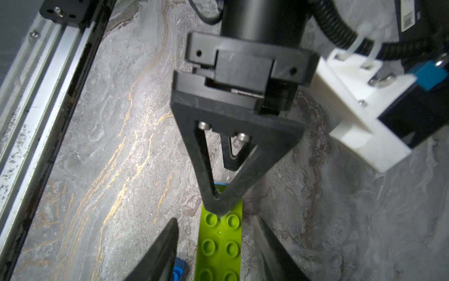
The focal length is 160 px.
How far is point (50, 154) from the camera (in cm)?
22.0
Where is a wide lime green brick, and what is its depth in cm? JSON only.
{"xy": [218, 248], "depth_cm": 11.2}
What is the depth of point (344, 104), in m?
0.087
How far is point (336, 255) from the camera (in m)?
0.222
